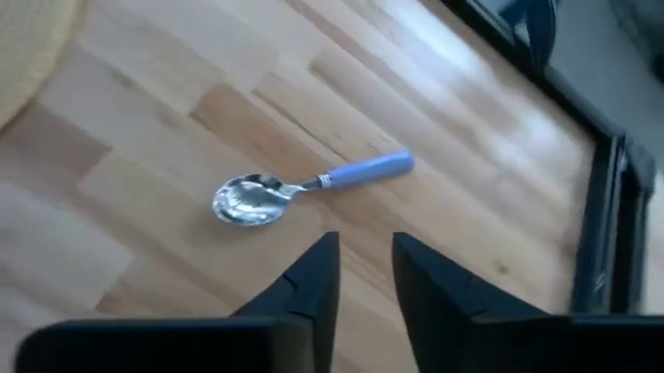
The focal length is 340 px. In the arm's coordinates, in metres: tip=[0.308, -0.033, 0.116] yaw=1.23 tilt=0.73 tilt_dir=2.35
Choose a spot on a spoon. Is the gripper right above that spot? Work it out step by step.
Spoon: at (310, 187)
Where the gripper would land: (282, 265)
Offset right in the picture ≈ 0.018 m
Offset up in the picture ≈ 0.057 m
Picture right, in the arm's axes = (cos(yaw), sin(yaw)) = (cos(1.23), sin(1.23)) = (0.334, 0.942)
Picture up, in the arm's axes = (-sin(yaw), cos(yaw)) = (-0.942, 0.334)
Move = offset right × picture right + offset up × picture up = 0.018 × (0.334, 0.942) + 0.057 × (-0.942, 0.334) = (-0.048, 0.036) m
Goal = tip + move = (0.308, -0.033) + (-0.048, 0.036) = (0.260, 0.003) m
Length of the move = √((-0.048)² + 0.036²) = 0.060 m
Lined up (within 0.02 m)? 0.060 ≥ 0.02, so no
